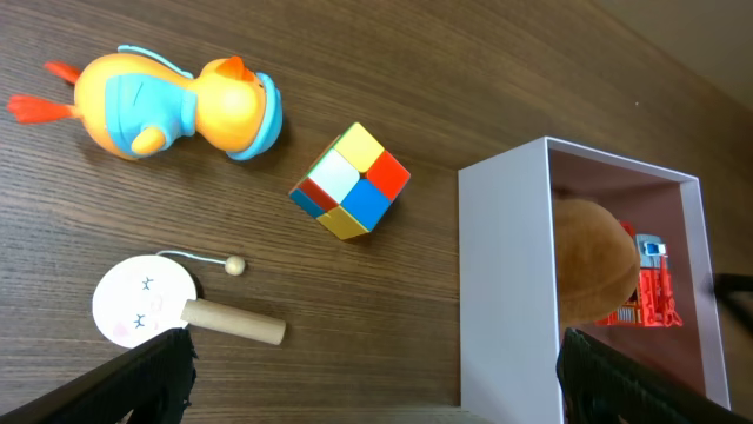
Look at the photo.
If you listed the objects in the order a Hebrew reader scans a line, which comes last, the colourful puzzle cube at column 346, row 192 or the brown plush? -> The colourful puzzle cube
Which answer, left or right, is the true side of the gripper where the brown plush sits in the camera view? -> Right
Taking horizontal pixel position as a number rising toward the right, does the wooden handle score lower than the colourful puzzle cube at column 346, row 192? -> Yes
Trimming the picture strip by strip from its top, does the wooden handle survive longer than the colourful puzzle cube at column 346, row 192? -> Yes
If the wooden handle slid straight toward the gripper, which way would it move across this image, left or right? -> Right
